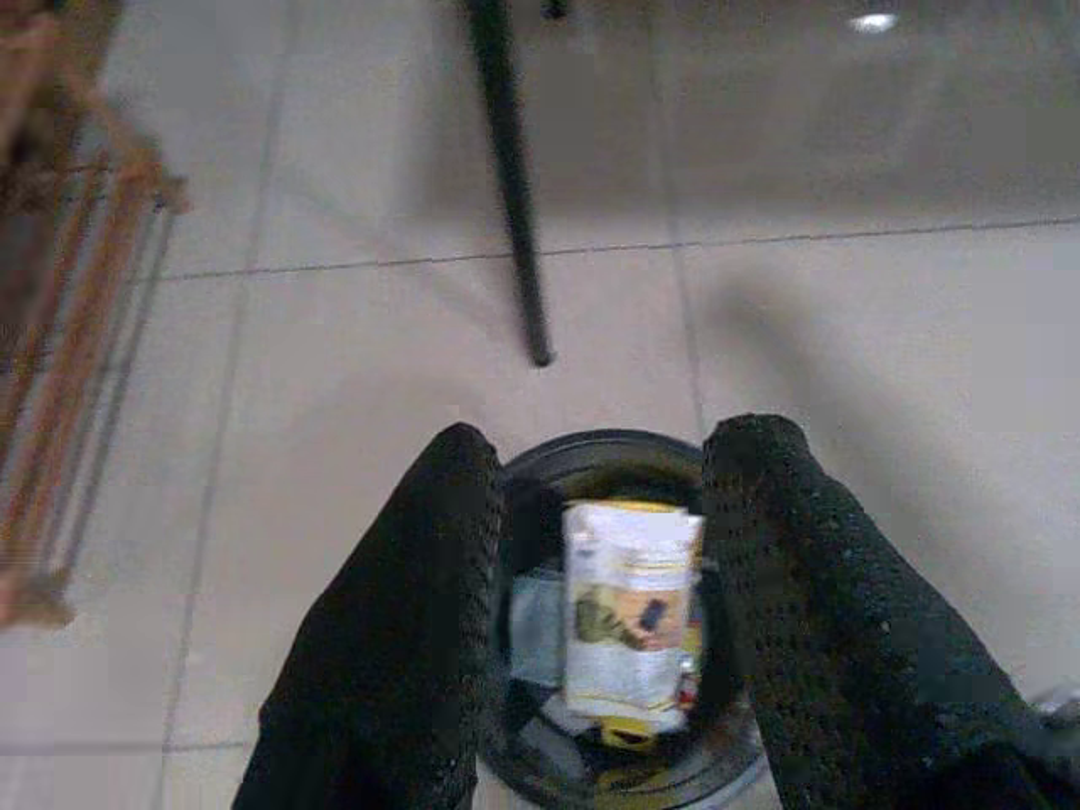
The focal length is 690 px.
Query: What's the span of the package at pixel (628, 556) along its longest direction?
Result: About 6.6in.
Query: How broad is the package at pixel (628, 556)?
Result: About 3.9in.
